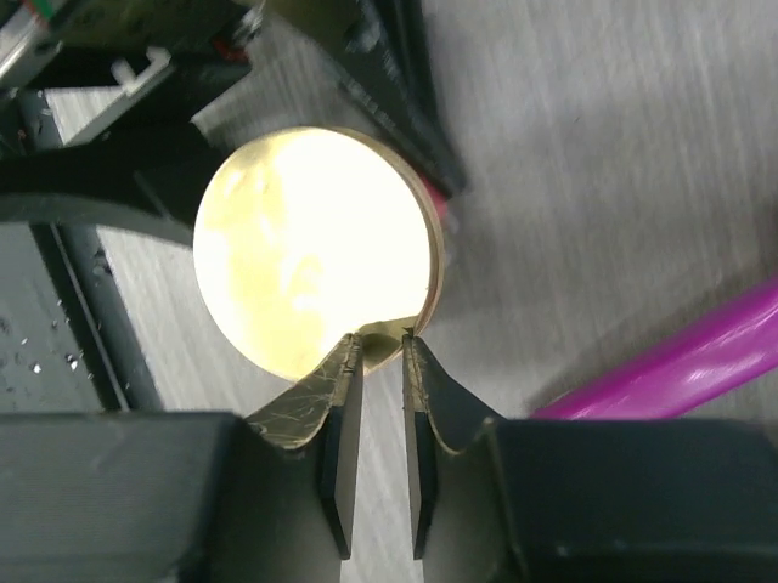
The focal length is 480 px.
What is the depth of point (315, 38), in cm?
11.8
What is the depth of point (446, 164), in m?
0.18
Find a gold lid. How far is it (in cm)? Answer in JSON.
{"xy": [320, 237], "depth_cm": 14.6}
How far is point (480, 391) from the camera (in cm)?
21.7
